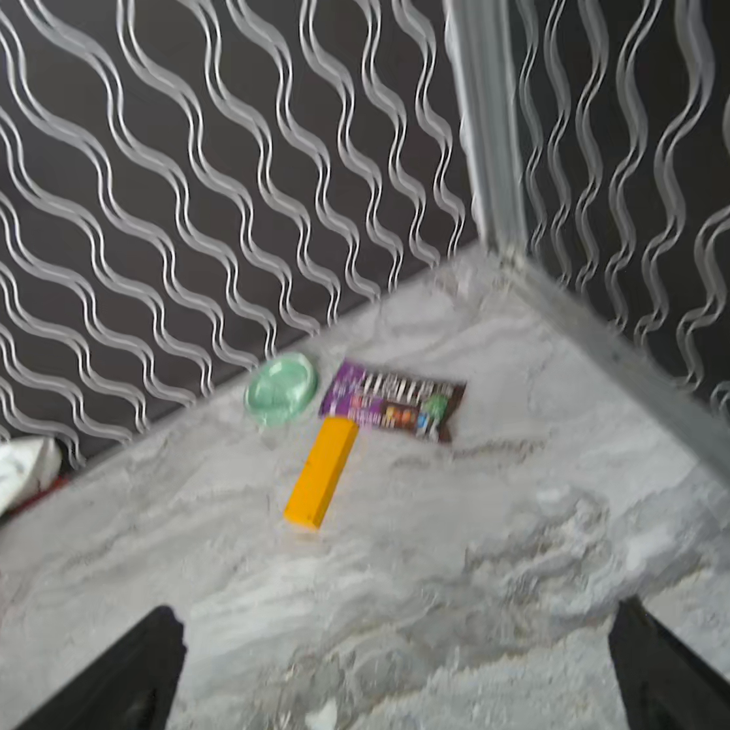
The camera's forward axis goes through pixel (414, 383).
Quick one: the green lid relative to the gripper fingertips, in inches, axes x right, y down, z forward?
-4.3, -2.0, 13.4
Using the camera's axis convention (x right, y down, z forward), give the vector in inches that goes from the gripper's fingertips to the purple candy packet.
-0.6, -1.4, 11.6
